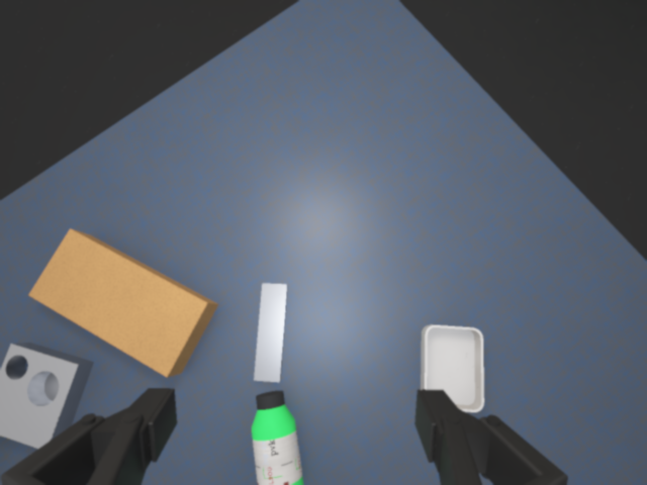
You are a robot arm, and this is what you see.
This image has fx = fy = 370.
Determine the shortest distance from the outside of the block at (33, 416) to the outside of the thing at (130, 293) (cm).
4.0
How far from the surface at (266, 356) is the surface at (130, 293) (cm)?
17.0
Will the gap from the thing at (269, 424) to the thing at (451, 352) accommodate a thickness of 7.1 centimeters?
yes
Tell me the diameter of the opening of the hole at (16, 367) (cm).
2.7
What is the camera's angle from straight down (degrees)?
13
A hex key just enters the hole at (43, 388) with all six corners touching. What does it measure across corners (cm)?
3.8
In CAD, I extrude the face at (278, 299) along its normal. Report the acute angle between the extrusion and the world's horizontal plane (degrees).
90
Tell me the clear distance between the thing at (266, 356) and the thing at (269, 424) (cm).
0.9
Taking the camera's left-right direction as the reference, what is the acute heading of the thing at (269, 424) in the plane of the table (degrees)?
81
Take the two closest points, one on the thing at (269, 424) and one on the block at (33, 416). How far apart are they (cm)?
20.8
